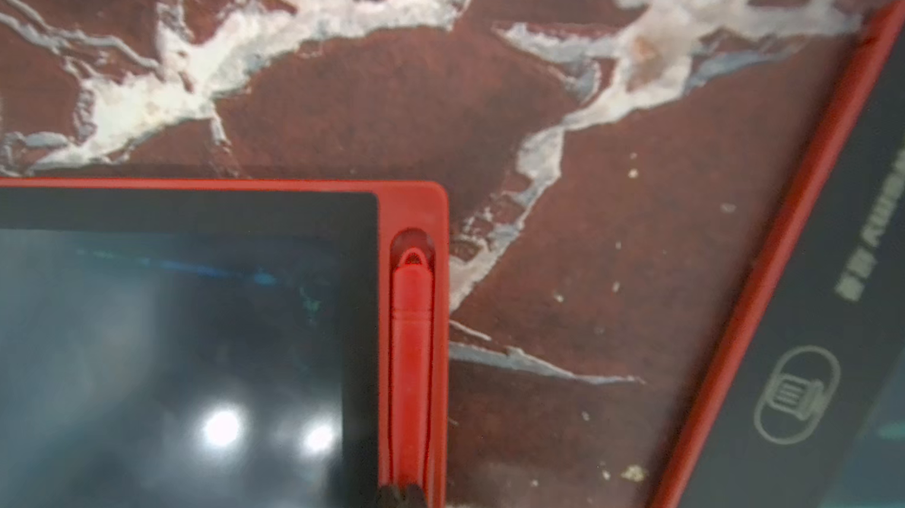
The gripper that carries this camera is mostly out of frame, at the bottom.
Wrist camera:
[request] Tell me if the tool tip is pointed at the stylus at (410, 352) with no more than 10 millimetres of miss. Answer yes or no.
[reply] no
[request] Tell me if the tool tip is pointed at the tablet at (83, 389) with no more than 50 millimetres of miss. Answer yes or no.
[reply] no
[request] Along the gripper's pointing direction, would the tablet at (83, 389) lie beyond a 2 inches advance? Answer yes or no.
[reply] no
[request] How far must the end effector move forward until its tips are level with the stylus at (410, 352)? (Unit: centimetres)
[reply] That'd be 1.2 centimetres.
